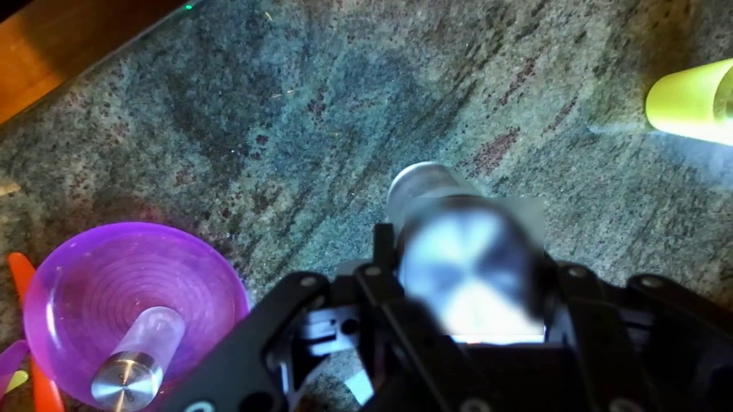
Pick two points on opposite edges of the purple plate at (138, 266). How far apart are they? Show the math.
Actual size: about 18.0 cm
Opposite edges: (52, 379), (196, 237)
Size in pixels = sqrt((196 - 52)^2 + (379 - 237)^2) = 202 px
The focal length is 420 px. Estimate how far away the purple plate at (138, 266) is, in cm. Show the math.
Distance = focal length * actual size / size in pixels = 420 * 18.0 / 202 = 37.4 cm
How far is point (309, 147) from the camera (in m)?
0.38
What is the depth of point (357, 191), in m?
0.40
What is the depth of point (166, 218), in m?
0.38
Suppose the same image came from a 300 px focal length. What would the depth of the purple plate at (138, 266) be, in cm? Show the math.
Distance = focal length * actual size / size in pixels = 300 * 18.0 / 202 = 26.7 cm
